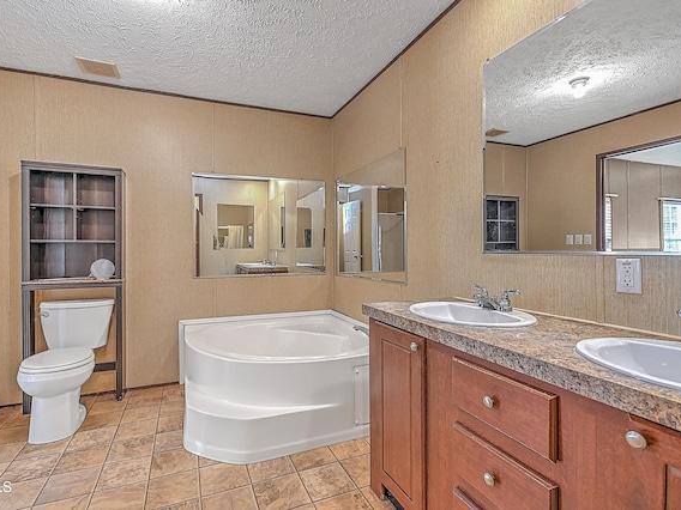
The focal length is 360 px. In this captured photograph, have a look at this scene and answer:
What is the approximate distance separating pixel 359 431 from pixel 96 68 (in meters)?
3.25

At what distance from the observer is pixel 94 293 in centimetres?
297

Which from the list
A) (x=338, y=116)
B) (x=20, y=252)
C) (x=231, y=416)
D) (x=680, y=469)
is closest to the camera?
(x=680, y=469)

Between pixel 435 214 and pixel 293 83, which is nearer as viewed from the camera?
pixel 435 214

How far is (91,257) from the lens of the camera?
303cm

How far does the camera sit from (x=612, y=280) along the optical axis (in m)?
1.36

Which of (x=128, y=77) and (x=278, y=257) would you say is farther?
(x=278, y=257)

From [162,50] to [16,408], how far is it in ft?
9.47

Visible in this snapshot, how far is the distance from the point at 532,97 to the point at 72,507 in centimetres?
287

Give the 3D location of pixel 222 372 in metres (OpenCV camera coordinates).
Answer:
(-0.77, 0.77, 2.35)

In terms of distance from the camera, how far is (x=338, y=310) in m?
3.66

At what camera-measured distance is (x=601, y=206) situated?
55.6 inches

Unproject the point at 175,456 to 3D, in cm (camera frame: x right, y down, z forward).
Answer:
(-97, 119, 212)

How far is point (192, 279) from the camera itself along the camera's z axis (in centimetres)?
329

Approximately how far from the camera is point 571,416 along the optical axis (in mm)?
890

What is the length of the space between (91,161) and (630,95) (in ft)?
11.5

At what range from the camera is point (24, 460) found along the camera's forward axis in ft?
6.81

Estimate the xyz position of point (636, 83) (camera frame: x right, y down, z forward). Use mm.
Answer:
(1050, -611, 1320)

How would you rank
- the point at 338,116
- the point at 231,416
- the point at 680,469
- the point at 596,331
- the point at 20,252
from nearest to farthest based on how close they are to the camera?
the point at 680,469, the point at 596,331, the point at 231,416, the point at 20,252, the point at 338,116

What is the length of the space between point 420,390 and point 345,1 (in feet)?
6.76

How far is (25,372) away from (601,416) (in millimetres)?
2940

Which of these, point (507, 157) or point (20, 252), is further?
point (20, 252)

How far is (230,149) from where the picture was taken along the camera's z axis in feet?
11.2
